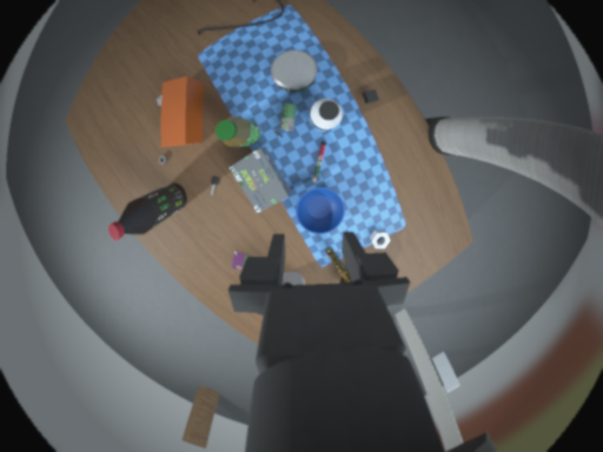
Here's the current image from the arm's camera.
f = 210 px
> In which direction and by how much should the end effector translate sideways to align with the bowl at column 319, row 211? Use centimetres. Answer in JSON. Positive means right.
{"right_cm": 3.3}
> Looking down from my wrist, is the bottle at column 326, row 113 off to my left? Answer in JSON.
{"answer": false}
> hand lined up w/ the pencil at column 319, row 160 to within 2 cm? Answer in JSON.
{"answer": false}
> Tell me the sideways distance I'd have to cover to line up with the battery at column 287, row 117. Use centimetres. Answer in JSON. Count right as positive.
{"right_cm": -3.1}
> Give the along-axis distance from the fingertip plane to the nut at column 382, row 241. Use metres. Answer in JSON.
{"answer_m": 0.266}
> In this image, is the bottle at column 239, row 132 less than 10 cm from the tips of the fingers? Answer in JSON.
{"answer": false}
